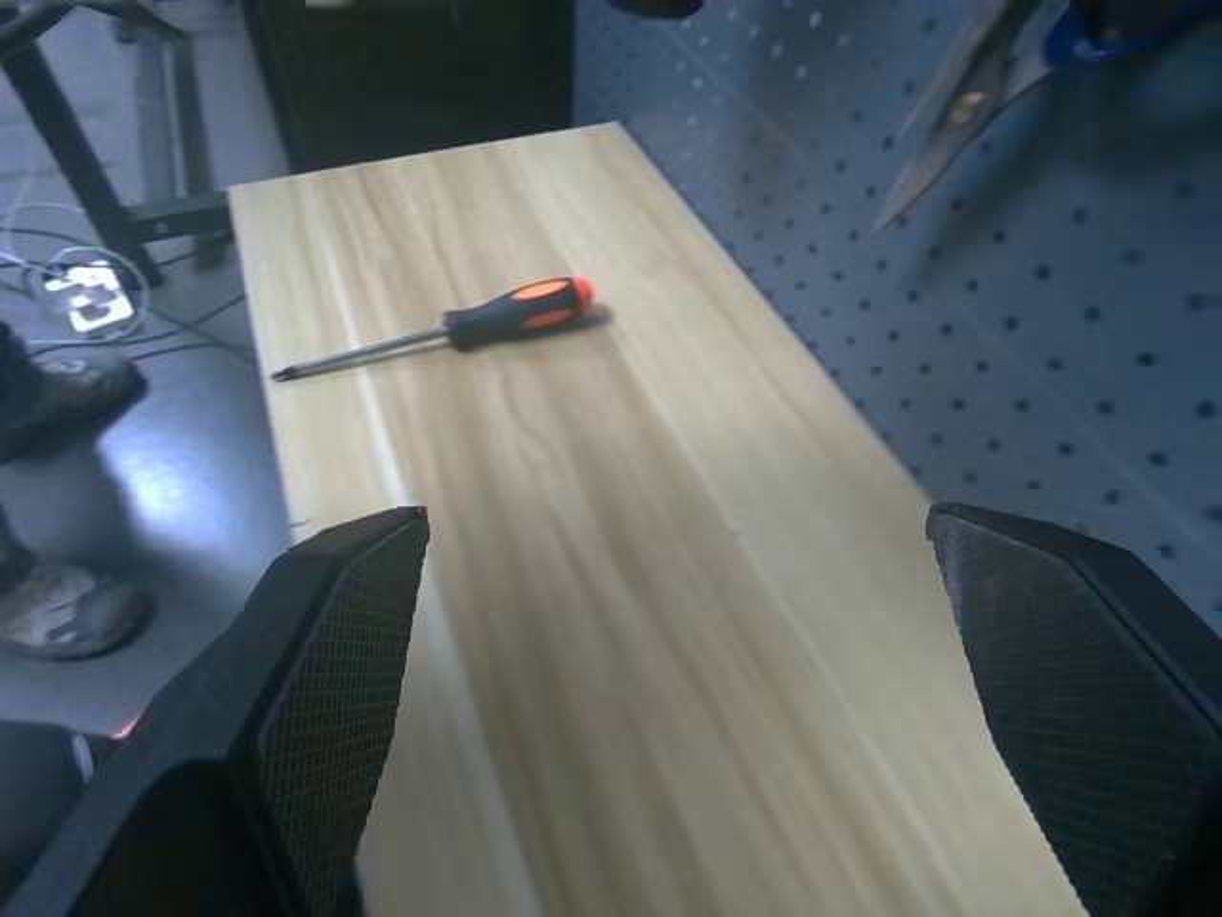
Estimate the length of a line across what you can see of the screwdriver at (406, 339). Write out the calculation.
Physical size ≈ 18.4 cm
Endpoints: (278, 370), (592, 296)
Size in the image = √((592 − 278)² + (370 − 296)²) = 323 px
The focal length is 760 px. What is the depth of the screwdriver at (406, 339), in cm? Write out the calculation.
Distance from the camera = focal length × physical size ÷ size in the image = 760 × 18.4 ÷ 323 = 43.3 cm
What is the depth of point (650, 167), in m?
0.59
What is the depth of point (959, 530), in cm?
9.6
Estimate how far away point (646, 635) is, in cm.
33.7
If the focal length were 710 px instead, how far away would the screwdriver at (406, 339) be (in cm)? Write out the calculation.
Distance from the camera = focal length × physical size ÷ size in the image = 710 × 18.4 ÷ 323 = 40.4 cm
